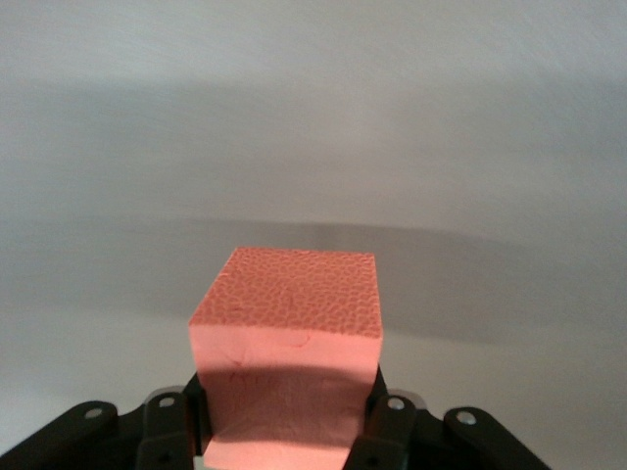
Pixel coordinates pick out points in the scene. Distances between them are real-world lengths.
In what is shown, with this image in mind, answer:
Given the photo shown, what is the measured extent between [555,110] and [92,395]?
36.0 cm

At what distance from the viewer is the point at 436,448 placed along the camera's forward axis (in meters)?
0.103

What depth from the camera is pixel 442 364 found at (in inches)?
9.18

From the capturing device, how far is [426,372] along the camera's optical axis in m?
0.237

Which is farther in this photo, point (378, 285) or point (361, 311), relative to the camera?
point (378, 285)

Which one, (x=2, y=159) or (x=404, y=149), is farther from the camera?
(x=2, y=159)

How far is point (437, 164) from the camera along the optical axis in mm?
189

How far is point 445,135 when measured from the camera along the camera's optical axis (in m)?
0.183

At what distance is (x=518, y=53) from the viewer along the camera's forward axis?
0.166 metres

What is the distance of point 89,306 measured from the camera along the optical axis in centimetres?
26.1

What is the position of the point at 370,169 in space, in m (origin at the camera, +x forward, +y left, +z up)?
(0.195, -0.028, 0.036)

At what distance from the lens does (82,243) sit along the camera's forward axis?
242mm

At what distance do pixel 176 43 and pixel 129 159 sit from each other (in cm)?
6.9

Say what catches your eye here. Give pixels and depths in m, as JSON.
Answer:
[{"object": "orange block", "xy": [286, 352], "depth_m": 0.112}]

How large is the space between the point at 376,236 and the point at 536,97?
0.099 meters

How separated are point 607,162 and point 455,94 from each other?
0.079 metres

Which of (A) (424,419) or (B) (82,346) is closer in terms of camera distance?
(A) (424,419)

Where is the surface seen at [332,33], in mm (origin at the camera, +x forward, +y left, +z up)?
(174, -7, 95)
